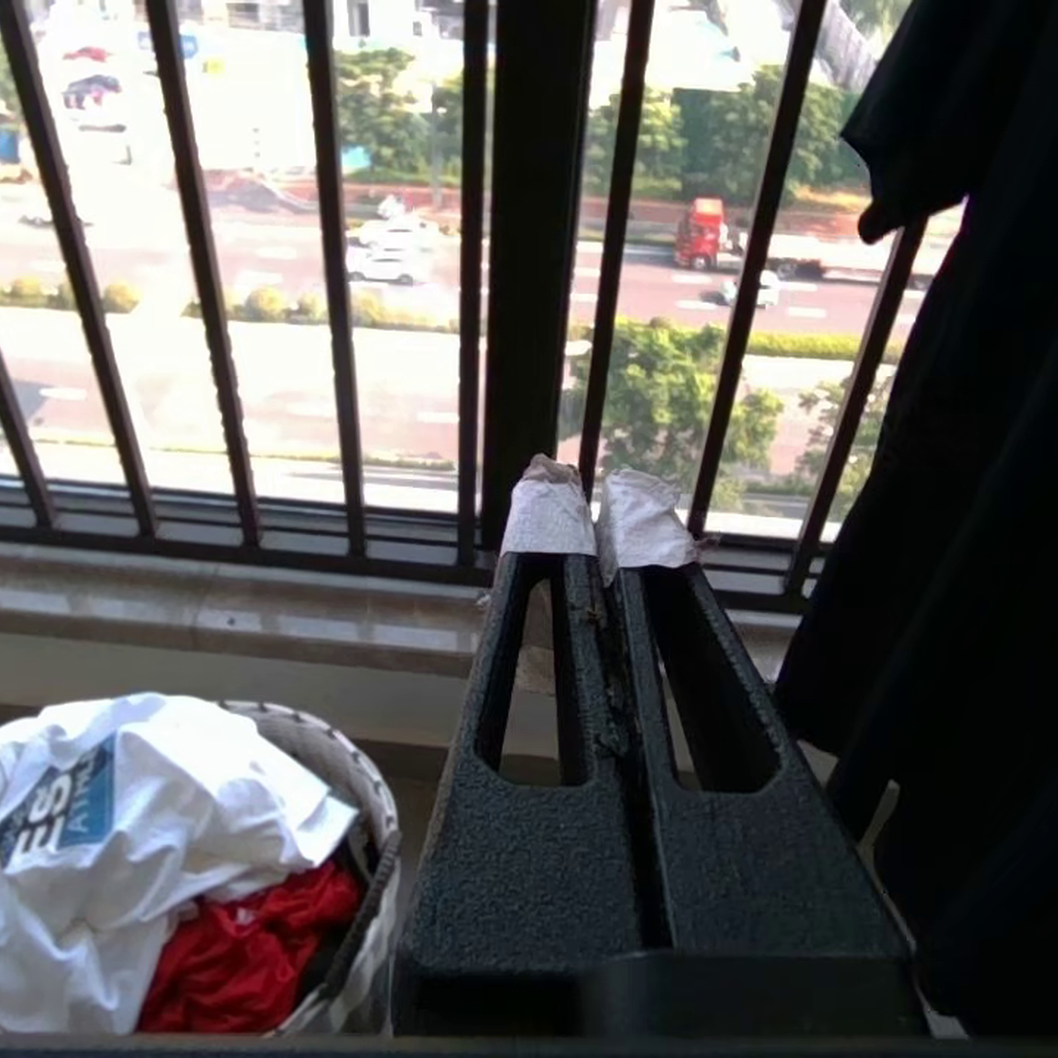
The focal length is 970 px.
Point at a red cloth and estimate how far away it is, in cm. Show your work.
Pixel: (222, 989)
Endpoints: (192, 917), (296, 986)
Apparent size = sqrt((296 - 192)^2 + (986 - 917)^2) = 125 px
Actual size: about 9.9 cm
Distance = focal length * actual size / apparent size = 970 * 9.9 / 125 = 76.8 cm
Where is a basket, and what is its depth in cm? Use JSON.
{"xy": [347, 1004], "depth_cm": 80.5}
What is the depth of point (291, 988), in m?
0.76
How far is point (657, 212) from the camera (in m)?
0.87
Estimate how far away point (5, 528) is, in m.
1.15
